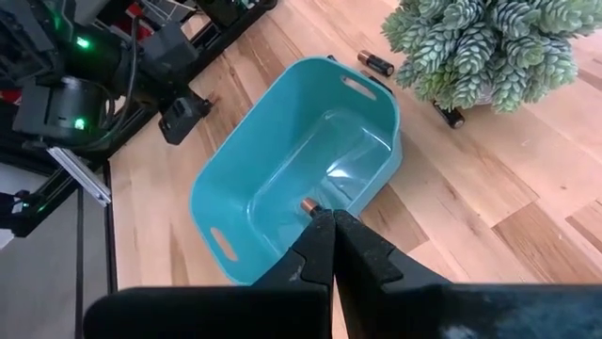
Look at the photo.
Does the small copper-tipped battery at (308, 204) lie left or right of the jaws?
Left.

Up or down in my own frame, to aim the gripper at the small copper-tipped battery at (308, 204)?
Down.

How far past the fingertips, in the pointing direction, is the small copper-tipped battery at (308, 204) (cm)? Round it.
20 cm.

